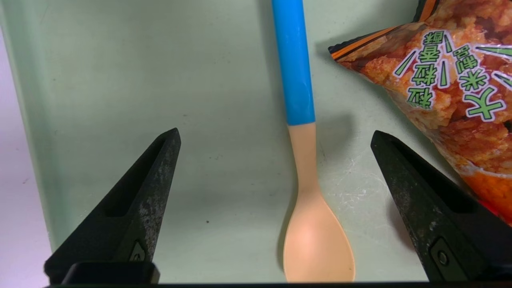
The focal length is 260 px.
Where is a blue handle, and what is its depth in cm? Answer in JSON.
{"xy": [296, 94], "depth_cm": 12.7}
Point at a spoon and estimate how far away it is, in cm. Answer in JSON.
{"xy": [319, 256], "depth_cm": 15.2}
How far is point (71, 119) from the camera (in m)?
0.146
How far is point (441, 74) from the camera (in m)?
0.099
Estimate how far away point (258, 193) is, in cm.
15.1
